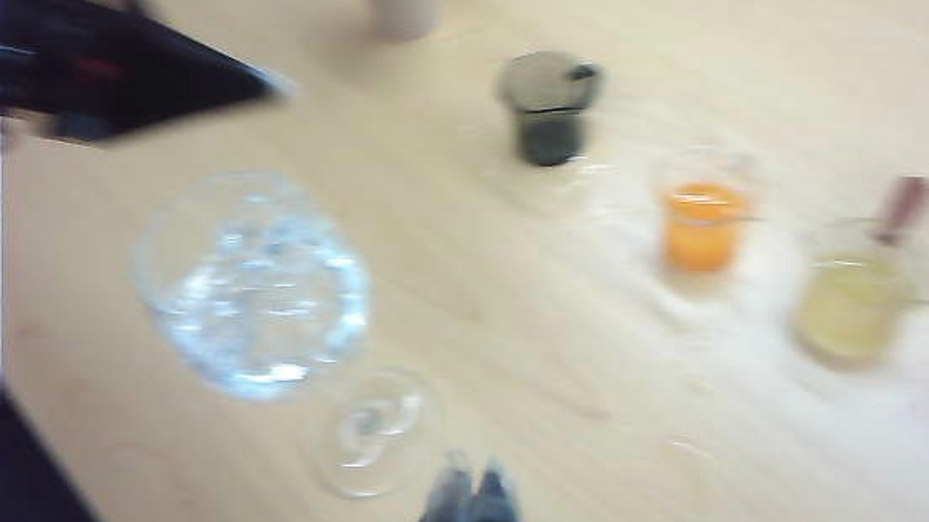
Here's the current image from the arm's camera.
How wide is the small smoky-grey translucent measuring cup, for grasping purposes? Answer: around 5.7cm
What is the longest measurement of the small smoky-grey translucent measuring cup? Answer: around 8.0cm
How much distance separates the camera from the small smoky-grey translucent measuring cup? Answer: around 53.4cm
